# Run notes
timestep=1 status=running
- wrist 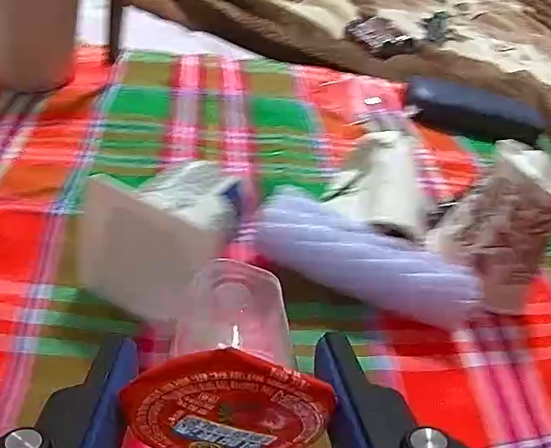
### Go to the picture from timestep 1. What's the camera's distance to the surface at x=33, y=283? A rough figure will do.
The camera is 211 millimetres from the surface at x=33, y=283.

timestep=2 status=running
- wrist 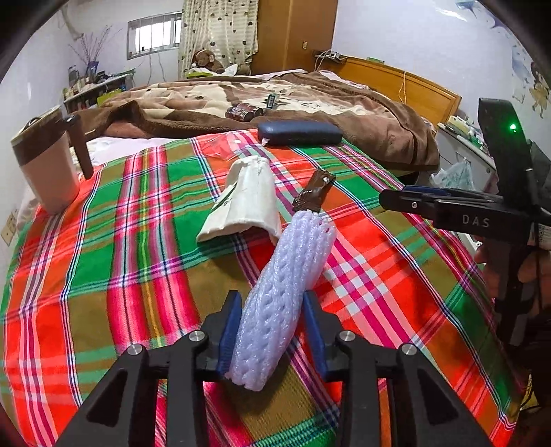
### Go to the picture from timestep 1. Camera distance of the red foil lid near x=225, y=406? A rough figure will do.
The camera is 94 millimetres from the red foil lid near x=225, y=406.

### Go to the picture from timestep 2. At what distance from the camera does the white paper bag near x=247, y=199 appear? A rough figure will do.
Its depth is about 141 millimetres.

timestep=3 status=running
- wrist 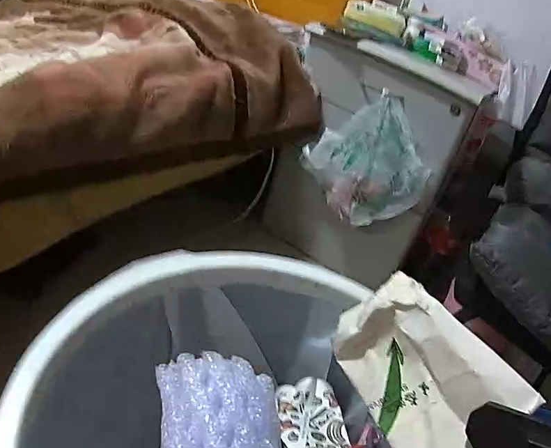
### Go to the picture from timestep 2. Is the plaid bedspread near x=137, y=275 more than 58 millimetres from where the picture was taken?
yep

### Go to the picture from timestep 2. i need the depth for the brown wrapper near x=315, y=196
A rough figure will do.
202 millimetres.

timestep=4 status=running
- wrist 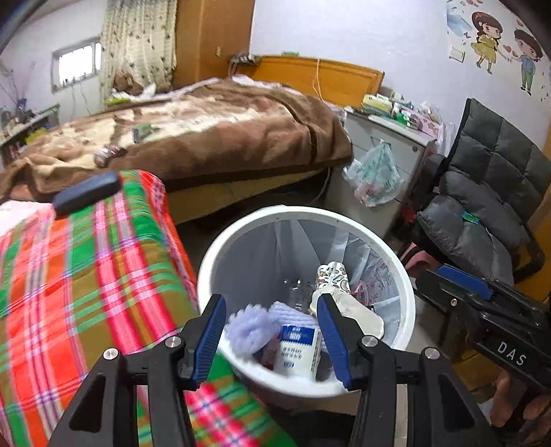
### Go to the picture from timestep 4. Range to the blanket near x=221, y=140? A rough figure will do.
The camera is 643 millimetres from the blanket near x=221, y=140.

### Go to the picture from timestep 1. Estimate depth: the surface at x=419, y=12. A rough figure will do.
Maybe 1033 millimetres.

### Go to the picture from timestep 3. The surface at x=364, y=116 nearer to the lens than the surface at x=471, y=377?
nope

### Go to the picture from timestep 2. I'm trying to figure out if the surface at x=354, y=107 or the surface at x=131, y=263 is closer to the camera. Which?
The surface at x=131, y=263, it seems.

